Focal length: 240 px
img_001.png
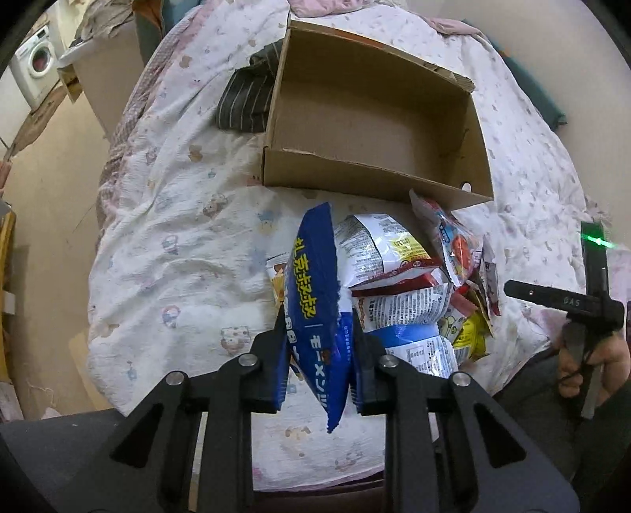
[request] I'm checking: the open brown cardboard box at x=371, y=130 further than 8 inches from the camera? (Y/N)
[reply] Y
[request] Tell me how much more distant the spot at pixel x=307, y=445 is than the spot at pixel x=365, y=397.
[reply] roughly 4.3 inches
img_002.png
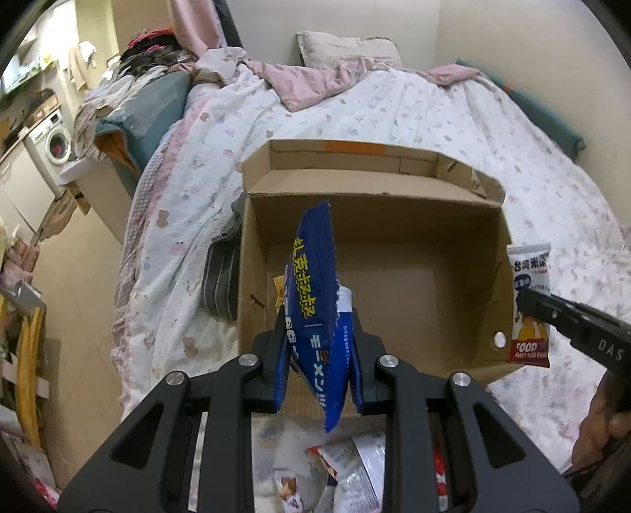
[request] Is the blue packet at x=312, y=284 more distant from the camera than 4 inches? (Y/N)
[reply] N
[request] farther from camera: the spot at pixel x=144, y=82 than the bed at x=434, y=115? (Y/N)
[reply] N
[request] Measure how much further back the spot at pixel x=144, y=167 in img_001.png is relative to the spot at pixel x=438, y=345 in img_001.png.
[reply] roughly 2.8 inches
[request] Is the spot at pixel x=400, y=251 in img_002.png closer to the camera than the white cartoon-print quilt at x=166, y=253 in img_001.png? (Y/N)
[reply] N
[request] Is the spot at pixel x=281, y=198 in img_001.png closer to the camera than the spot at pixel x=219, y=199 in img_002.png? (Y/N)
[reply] Y
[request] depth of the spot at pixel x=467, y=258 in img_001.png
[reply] roughly 8.8 inches
